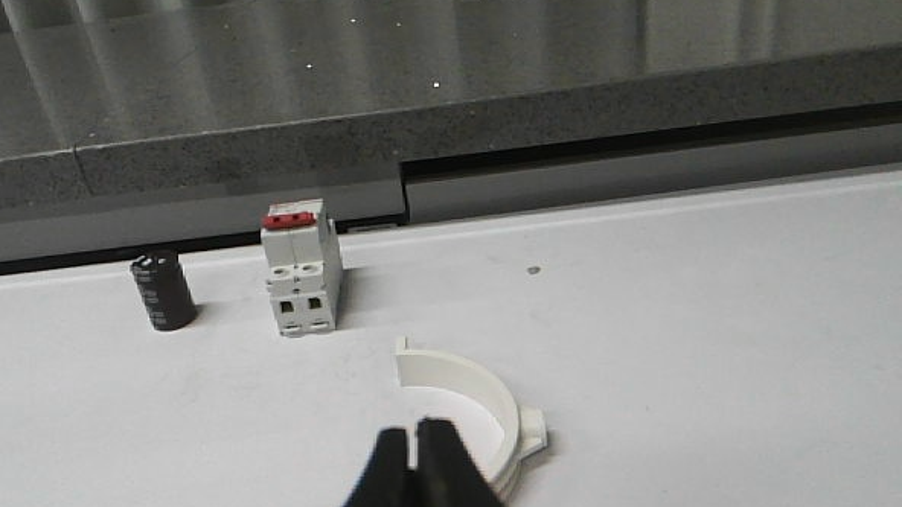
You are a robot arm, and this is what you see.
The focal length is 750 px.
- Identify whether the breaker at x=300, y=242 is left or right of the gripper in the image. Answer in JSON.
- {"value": "left"}
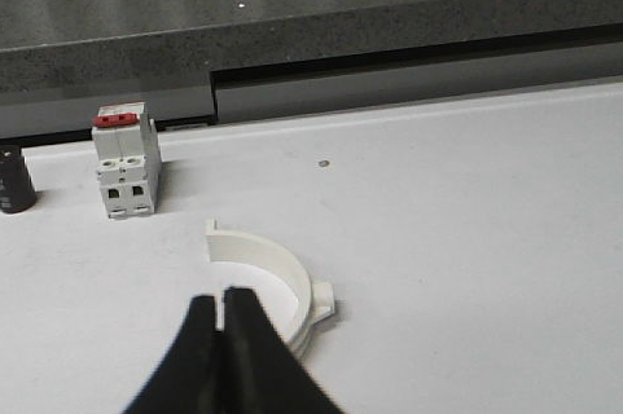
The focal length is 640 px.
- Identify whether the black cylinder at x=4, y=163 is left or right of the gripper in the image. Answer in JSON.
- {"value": "left"}
